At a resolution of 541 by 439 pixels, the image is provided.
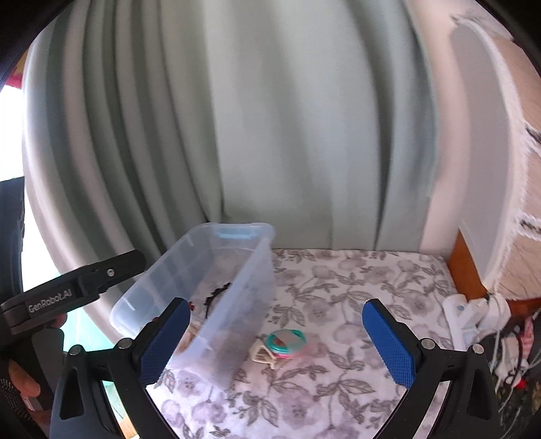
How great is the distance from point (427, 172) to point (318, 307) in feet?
1.17

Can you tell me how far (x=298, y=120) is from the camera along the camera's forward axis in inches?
13.74

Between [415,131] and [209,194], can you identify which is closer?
[415,131]

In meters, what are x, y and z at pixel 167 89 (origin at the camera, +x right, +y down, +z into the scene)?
(-0.251, -0.348, 0.342)

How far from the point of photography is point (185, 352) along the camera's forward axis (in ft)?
0.61

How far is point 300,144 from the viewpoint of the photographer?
377 millimetres

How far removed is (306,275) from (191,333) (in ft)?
0.95

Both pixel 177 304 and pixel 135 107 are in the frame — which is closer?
pixel 177 304

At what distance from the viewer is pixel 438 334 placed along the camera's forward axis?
25.5 cm

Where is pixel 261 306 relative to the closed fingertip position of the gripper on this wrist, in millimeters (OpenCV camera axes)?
(-25, 94, 247)

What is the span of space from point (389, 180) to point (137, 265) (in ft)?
1.38

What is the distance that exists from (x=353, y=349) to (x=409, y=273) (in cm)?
23.3

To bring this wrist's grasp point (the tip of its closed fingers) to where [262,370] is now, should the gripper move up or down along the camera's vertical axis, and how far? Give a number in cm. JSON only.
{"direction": "down", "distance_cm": 18.9}

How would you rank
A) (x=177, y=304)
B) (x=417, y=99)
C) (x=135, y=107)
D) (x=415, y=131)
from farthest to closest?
1. (x=135, y=107)
2. (x=415, y=131)
3. (x=417, y=99)
4. (x=177, y=304)

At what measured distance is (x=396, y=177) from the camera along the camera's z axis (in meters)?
0.34

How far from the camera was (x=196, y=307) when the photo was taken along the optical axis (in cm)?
45.0

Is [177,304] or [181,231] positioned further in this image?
[181,231]

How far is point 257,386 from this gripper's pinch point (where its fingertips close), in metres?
0.25

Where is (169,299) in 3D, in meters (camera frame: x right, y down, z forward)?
(-0.224, 0.132, 0.390)

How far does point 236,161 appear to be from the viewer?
1.328 feet

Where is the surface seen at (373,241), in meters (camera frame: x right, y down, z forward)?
(0.240, 0.008, 0.458)

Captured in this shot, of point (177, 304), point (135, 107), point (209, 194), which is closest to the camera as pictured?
point (177, 304)

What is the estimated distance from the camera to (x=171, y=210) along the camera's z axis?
0.47 meters

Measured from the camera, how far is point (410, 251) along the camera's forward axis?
45.4 cm

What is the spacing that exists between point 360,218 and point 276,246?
239 millimetres

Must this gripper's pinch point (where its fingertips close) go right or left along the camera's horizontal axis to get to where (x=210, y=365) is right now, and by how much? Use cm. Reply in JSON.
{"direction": "left", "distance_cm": 8.6}

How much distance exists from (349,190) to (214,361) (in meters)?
0.38
